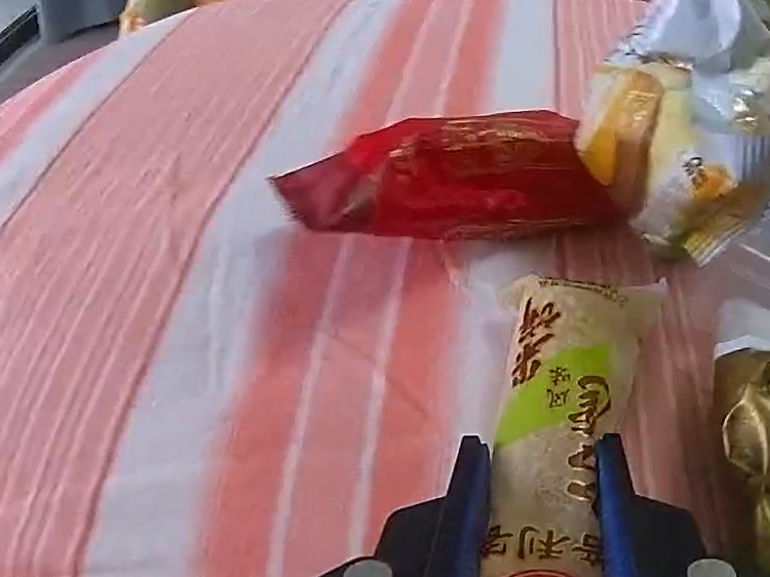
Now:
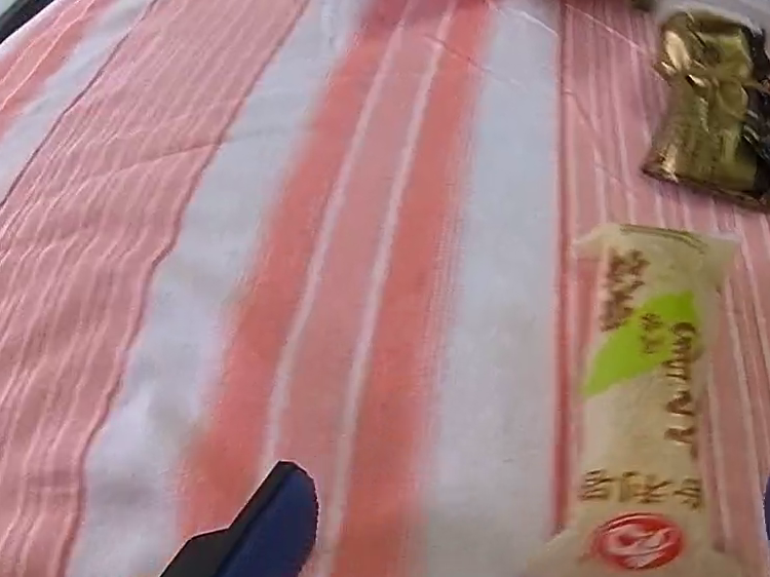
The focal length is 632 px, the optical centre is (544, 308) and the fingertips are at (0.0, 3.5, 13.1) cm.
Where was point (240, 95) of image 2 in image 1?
[98, 471]
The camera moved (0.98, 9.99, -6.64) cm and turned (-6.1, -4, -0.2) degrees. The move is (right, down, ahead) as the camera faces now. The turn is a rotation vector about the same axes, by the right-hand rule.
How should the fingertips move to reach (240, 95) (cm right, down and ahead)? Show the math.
Same point in image 1: (98, 471)
Lens distortion: too large to triangulate
Depth ≈ 19.4 cm
Right of the camera ≈ -10.6 cm
Down from the camera ≈ -7.4 cm
Offset = (right, down, depth) - fingertips = (-10.6, -7.4, 19.4) - (0.0, 3.5, 13.1) = (-10.6, -10.9, 6.3) cm
Between the fingers? no
